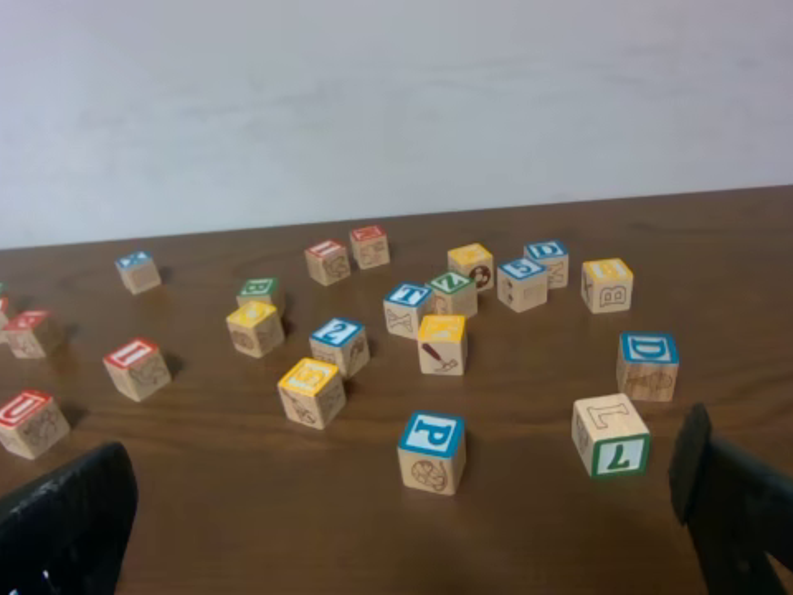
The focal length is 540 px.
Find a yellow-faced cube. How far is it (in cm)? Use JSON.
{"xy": [311, 389], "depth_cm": 33.2}
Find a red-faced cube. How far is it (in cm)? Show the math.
Pixel: (28, 423)
Edges: (13, 401), (46, 450)
Apparent size = √((46 − 13)² + (450 − 401)²) = 59 px
Actual size ≈ 4.0 cm
Depth = focal length × actual size ÷ apparent size = 540 × 4.0 ÷ 59 = 36.6 cm
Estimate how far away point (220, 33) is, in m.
0.542
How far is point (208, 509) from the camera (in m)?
0.301
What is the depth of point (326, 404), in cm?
34.0
